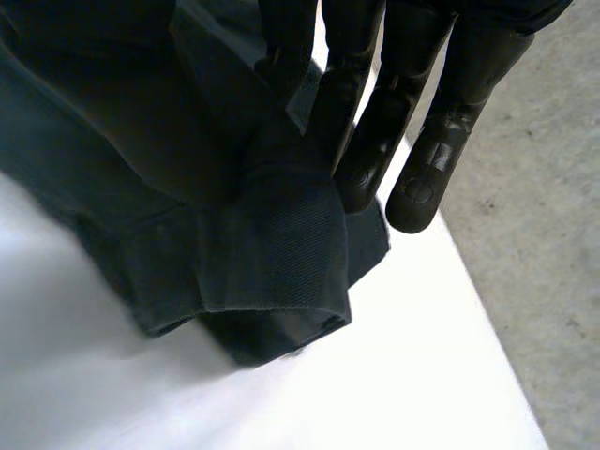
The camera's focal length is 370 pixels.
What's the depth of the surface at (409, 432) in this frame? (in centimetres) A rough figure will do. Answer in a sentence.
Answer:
The camera is separated from the surface at (409, 432) by 34 centimetres.
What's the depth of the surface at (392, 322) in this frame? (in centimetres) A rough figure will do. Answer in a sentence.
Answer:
The camera is separated from the surface at (392, 322) by 39 centimetres.
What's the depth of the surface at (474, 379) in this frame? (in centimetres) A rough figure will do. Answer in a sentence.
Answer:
The camera is separated from the surface at (474, 379) by 48 centimetres.
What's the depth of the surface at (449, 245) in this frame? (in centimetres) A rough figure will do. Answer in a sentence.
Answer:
The camera is separated from the surface at (449, 245) by 61 centimetres.
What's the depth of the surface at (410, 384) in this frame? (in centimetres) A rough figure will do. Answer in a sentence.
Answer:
The camera is separated from the surface at (410, 384) by 37 centimetres.
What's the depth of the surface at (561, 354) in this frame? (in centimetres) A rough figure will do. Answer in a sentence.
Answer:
The camera is separated from the surface at (561, 354) by 55 centimetres.
